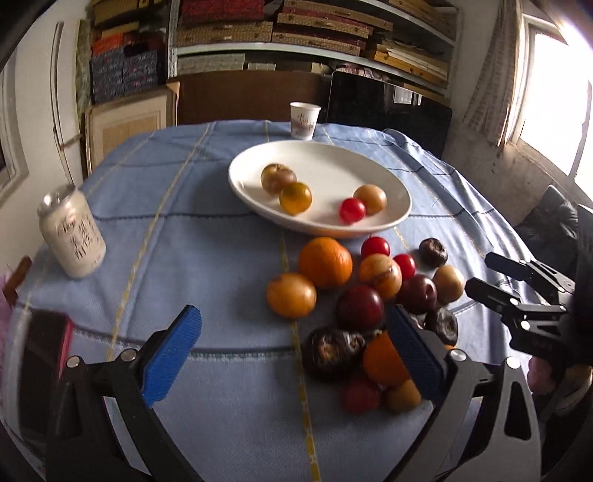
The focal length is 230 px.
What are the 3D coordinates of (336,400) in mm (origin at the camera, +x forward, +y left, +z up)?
(133, -31, -111)

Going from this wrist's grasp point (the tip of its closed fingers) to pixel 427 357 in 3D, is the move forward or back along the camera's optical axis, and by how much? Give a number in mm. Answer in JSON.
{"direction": "back", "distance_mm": 64}

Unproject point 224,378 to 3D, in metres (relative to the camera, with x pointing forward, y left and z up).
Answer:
(0.138, 0.049, -0.096)

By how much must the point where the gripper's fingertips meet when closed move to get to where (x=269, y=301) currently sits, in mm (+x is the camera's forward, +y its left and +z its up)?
(47, 19, -11)

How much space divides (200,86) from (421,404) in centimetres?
144.5

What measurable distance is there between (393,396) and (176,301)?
0.616 feet

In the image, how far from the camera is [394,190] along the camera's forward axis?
318mm

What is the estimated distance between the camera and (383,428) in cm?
11.4

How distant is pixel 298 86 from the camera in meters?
1.08

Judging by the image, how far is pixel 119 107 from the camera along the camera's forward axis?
82.8 cm

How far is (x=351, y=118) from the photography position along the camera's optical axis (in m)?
1.16

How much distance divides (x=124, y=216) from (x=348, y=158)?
0.38 meters

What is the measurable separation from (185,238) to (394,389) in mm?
241

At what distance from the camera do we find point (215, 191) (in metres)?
0.30

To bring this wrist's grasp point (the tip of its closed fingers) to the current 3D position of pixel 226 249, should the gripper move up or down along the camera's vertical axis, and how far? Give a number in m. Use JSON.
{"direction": "up", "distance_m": 0.029}

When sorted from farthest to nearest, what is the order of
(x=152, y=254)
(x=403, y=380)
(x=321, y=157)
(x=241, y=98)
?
(x=241, y=98), (x=321, y=157), (x=152, y=254), (x=403, y=380)

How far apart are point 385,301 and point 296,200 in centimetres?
13.8

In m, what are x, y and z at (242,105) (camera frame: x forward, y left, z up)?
(1.092, 0.284, 0.785)

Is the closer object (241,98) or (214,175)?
(214,175)

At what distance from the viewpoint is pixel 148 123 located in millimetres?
946

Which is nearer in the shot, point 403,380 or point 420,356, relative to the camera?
point 420,356

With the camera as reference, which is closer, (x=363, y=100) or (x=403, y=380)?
(x=403, y=380)

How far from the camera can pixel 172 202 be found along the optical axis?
10.79 inches

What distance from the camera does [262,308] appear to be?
7.30 inches

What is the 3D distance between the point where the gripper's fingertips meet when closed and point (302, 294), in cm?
4.1

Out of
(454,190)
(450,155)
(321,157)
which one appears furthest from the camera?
(450,155)

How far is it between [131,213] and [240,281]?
195 millimetres
